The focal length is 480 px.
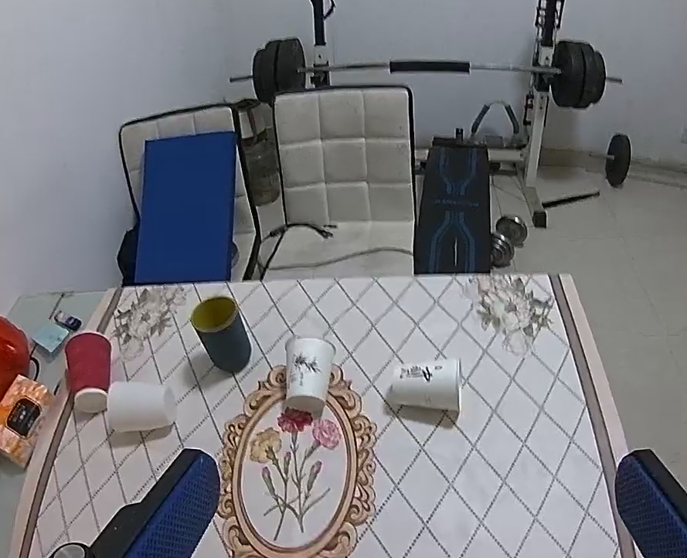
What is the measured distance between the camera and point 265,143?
7.724 feet

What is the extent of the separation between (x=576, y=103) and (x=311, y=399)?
190.9cm

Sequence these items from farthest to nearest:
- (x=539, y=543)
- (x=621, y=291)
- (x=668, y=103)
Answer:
(x=668, y=103) > (x=621, y=291) > (x=539, y=543)

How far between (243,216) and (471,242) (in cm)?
92.1

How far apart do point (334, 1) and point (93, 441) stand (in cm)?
220.7

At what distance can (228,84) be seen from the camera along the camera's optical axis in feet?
7.697

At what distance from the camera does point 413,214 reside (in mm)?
1512

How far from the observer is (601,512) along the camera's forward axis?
1.651ft

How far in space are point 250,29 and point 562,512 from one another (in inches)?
98.34

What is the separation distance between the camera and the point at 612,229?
83.64 inches

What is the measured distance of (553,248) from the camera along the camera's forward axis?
2.058 meters

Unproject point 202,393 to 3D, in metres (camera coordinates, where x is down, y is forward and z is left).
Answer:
(0.180, 0.730, 0.233)

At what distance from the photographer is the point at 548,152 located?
2.551 metres

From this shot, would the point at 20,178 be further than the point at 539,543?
Yes

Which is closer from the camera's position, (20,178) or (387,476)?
(387,476)

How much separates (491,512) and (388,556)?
145mm

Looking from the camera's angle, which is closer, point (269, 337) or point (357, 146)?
point (269, 337)

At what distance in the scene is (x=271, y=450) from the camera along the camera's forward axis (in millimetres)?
643

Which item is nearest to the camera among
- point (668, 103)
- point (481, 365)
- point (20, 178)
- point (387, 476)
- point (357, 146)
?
point (387, 476)

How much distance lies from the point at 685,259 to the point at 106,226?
2505 mm

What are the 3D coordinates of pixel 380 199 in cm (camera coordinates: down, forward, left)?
(-25.6, 150.2, -11.5)

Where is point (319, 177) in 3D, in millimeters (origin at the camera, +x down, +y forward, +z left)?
(-323, 1492, 81)

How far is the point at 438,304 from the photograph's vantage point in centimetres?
81.0
